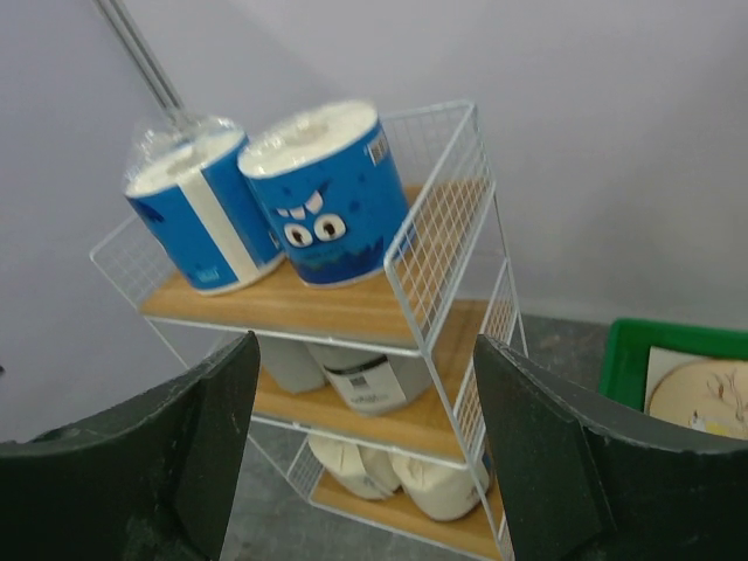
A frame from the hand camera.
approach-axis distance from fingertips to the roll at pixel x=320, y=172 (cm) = 16.3
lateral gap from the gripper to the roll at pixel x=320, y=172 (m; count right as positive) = -0.030
